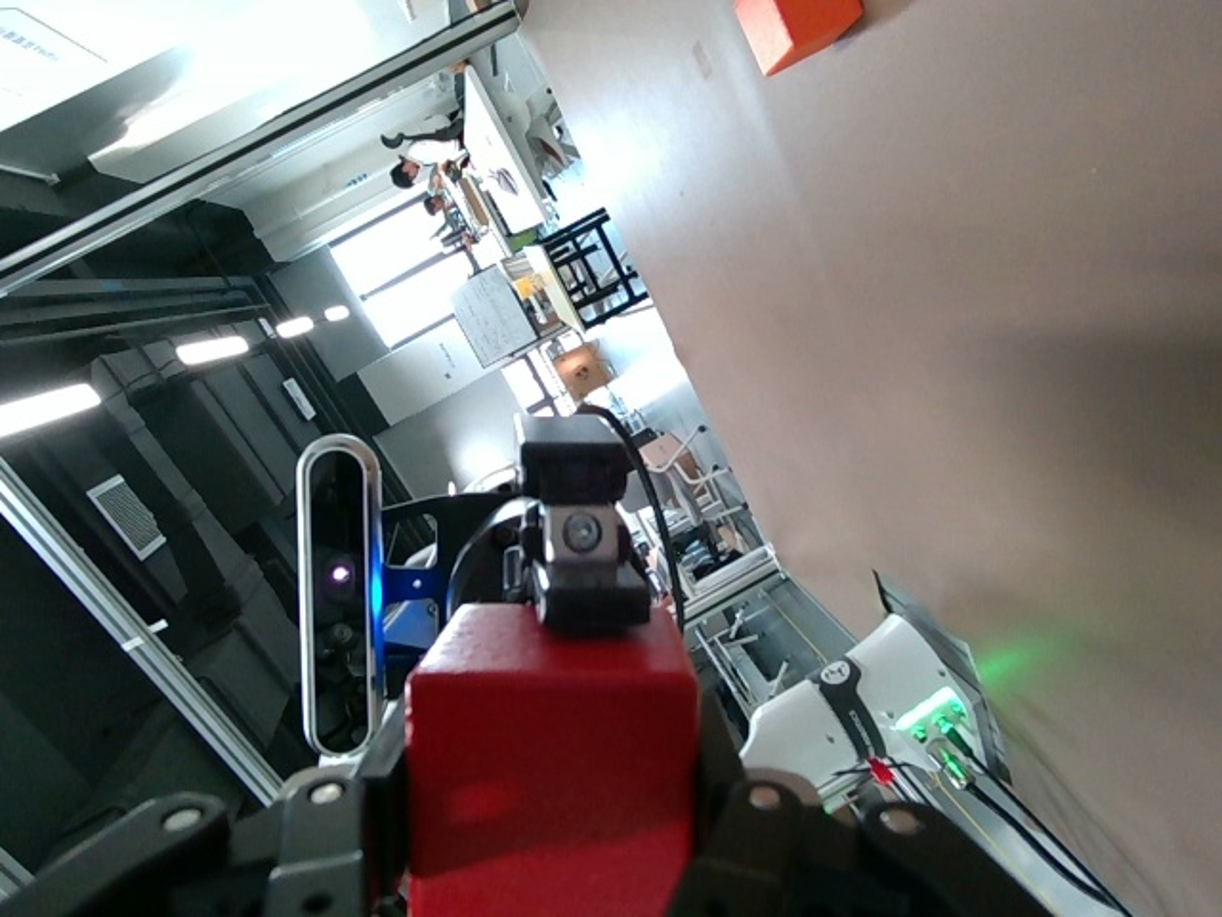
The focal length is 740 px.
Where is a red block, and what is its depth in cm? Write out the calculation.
Position in the image: (548, 740)
Edges: (409, 761), (694, 761)
Size in pixels = 694 - 409 = 285 px
Actual size ≈ 4.8 cm
Depth = focal length × actual size / size in pixels = 740 × 4.8 / 285 = 12.5 cm
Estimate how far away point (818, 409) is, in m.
0.838
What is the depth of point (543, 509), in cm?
16.2
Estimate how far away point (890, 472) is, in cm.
73.6
